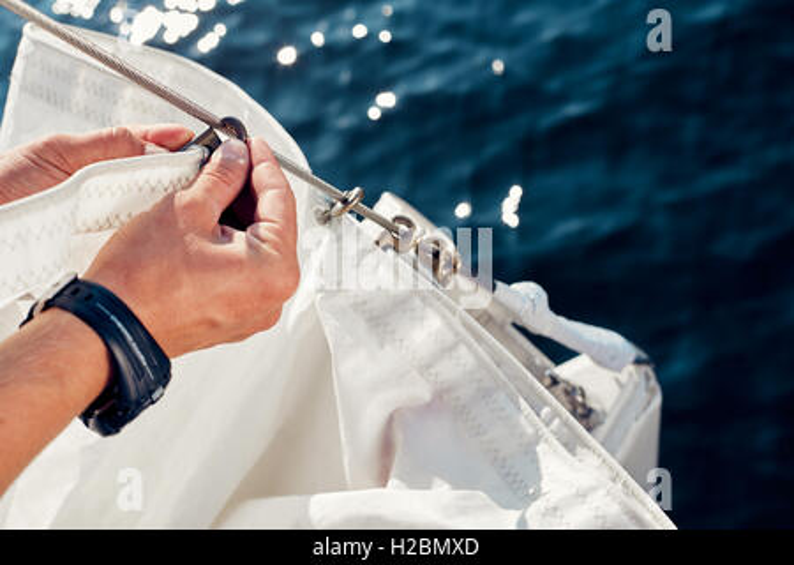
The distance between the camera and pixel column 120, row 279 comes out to 23.5 in.
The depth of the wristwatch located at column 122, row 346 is 22.6 in.
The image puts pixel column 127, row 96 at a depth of 30.2 in.
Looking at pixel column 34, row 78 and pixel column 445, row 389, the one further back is pixel column 34, row 78.
